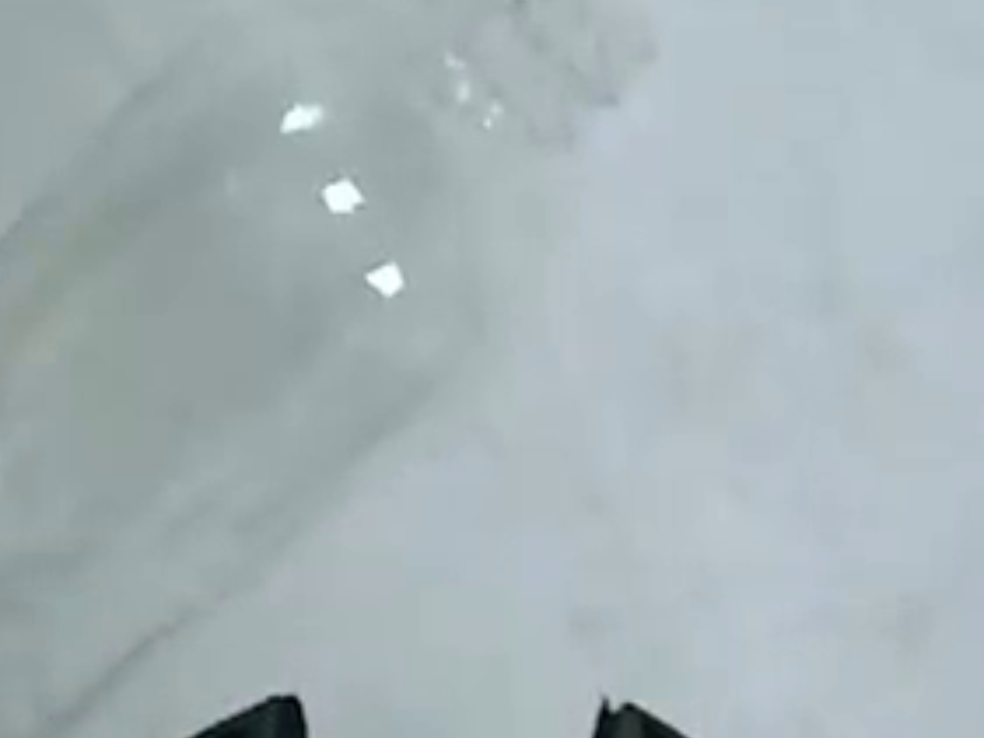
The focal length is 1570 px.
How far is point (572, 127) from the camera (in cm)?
16.5
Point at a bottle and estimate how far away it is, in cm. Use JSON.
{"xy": [239, 292], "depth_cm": 17.7}
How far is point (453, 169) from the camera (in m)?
0.168
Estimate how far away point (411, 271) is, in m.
0.174
